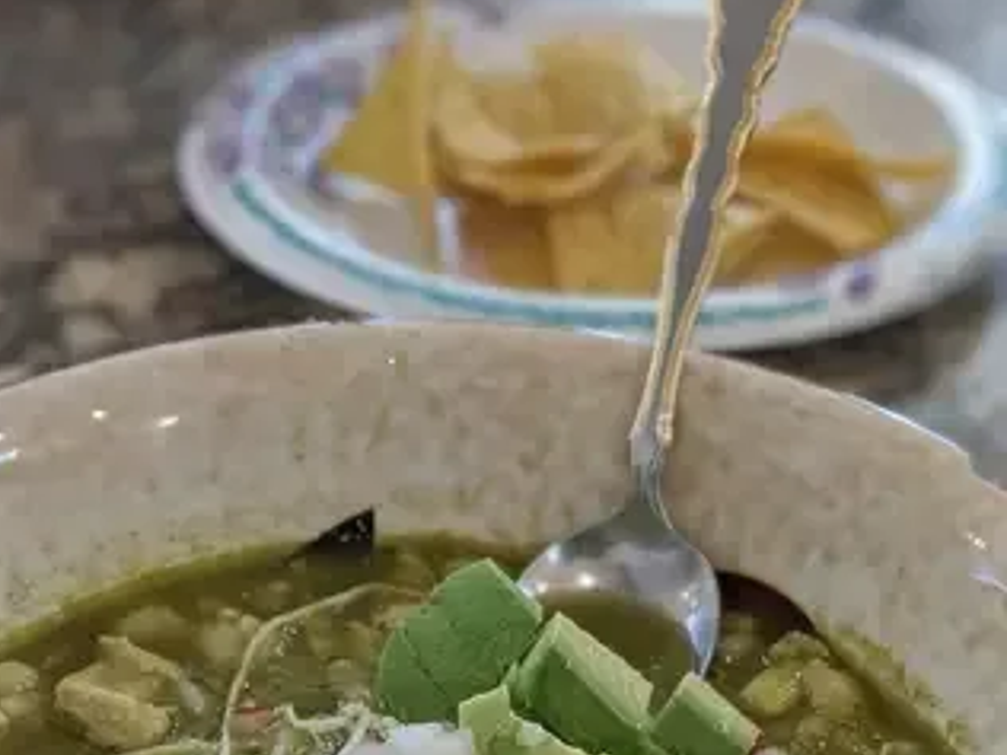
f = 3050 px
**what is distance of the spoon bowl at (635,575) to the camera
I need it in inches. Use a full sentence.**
The depth of the spoon bowl at (635,575) is 23.9 inches.

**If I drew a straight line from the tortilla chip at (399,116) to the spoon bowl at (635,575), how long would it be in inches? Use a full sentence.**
distance from the tortilla chip at (399,116) to the spoon bowl at (635,575) is roughly 9.3 inches

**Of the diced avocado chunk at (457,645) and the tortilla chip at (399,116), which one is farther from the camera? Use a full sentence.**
Of the tortilla chip at (399,116) and the diced avocado chunk at (457,645), the one sitting further away is the tortilla chip.

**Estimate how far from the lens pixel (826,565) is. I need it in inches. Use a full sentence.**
From the lens, pixel (826,565) is about 23.7 inches away.

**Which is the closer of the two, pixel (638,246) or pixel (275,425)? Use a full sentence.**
Of the two, pixel (638,246) and pixel (275,425), the one nearest the camera is pixel (275,425).

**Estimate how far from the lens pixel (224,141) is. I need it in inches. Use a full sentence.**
Pixel (224,141) lies at roughly 32.1 inches from the camera.

